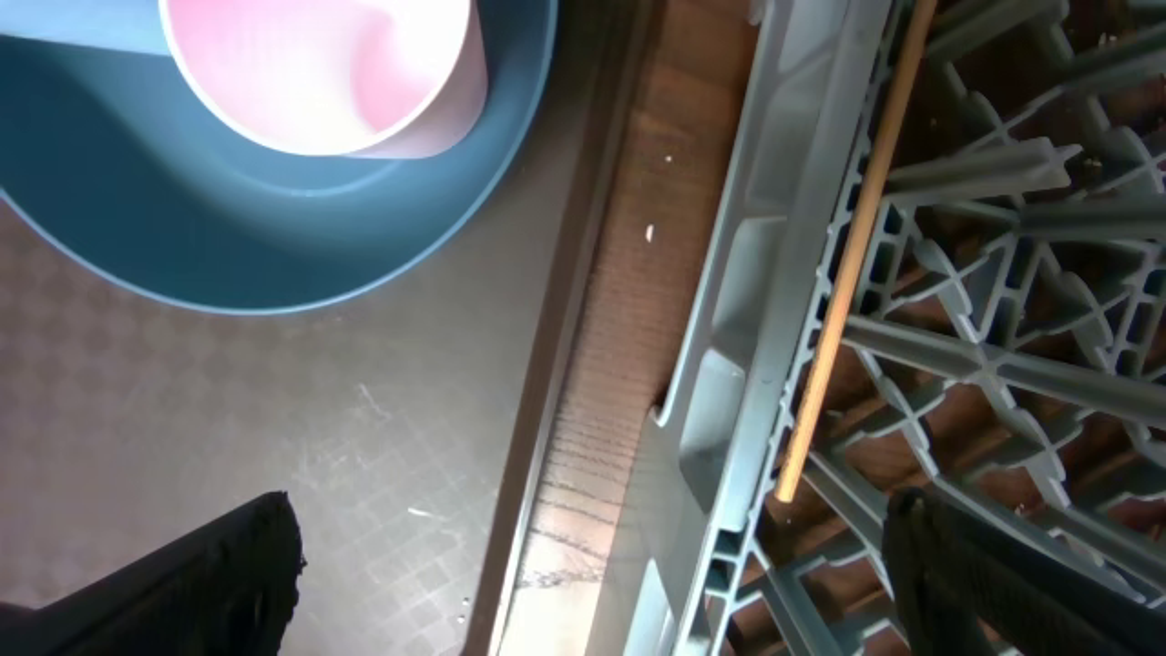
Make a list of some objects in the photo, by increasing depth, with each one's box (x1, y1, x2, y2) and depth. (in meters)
1. blue plate: [0, 0, 557, 313], 0.220 m
2. gray dish rack: [588, 0, 1166, 656], 0.221 m
3. pink cup: [159, 0, 488, 159], 0.226 m

